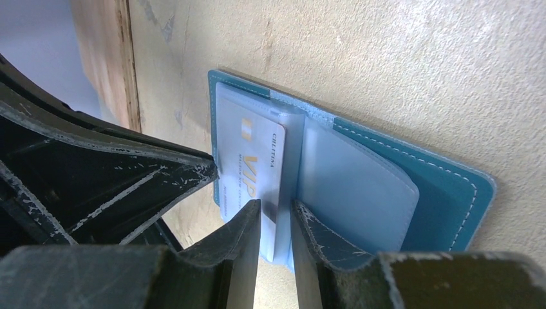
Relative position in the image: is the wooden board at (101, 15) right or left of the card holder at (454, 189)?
left
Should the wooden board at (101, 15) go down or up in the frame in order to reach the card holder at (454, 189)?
down
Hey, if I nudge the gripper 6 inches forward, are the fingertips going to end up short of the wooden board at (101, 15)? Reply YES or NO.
YES
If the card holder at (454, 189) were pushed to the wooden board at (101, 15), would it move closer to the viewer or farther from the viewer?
farther
